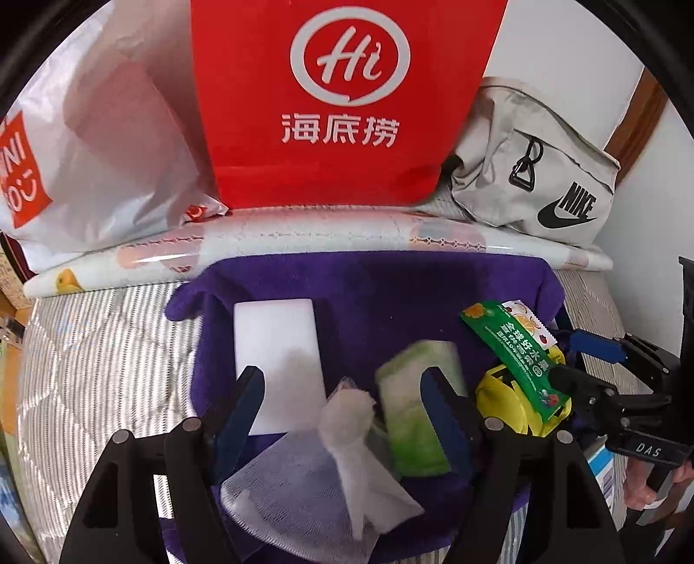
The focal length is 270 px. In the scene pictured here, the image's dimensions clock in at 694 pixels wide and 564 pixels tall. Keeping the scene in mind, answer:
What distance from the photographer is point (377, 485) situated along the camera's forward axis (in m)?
0.11

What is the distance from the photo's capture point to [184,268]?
177 mm

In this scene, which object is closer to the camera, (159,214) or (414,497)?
(414,497)

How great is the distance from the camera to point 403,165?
0.733 feet

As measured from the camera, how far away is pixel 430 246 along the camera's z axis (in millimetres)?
210

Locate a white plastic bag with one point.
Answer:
[86, 142]

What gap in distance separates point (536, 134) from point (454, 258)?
0.19 m

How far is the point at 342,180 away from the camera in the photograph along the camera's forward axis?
231 mm

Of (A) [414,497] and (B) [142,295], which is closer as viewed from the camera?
(A) [414,497]

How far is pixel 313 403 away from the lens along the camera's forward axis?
0.460 ft

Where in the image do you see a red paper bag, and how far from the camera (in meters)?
(342, 108), 0.166 meters

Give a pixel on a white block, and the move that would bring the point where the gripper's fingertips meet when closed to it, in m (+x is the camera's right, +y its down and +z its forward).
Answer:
[275,360], offset (-0.038, -0.001, 0.015)

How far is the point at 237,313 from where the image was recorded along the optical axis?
0.15 metres

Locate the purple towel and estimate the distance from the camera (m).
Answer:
(381,295), 0.205 m

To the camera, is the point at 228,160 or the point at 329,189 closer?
the point at 228,160

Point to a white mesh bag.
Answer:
[303,486]

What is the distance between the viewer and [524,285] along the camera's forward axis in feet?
0.75

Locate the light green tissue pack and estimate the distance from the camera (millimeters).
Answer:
(416, 412), 135 millimeters

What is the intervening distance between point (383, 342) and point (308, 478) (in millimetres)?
113

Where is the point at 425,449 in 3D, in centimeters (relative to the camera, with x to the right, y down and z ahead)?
(4.5, 8.1, 12.6)

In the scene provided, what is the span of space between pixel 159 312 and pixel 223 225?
0.09m

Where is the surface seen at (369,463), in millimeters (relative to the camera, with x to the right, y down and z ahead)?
(14, 82, 116)

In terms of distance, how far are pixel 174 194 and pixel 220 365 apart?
0.16 metres
